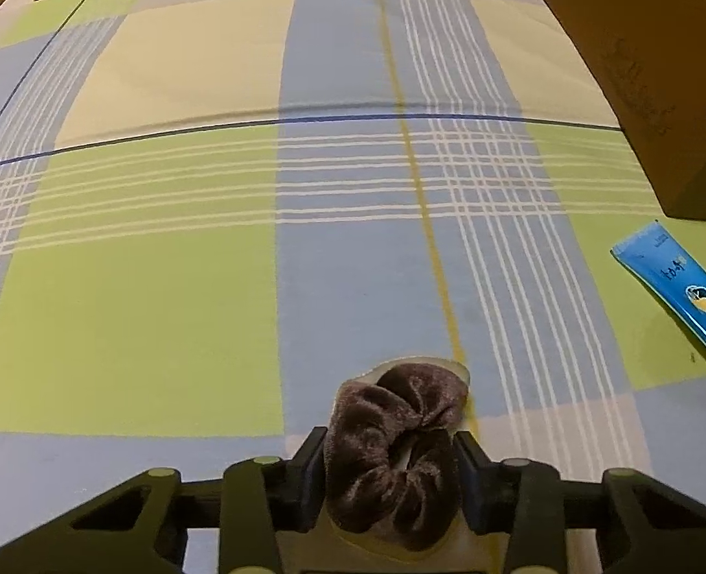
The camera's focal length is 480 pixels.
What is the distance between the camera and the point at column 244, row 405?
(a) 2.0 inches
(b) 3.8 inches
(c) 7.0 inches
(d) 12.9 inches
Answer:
c
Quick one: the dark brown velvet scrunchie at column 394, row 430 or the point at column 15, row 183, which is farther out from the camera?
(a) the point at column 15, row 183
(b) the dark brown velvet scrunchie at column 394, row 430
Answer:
a
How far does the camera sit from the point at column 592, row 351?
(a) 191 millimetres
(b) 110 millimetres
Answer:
a
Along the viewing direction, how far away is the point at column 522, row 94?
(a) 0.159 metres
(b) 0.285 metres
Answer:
b
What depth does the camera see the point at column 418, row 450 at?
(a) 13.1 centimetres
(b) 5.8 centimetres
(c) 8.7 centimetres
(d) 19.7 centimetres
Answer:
a
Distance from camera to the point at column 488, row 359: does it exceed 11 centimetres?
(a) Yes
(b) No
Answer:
a
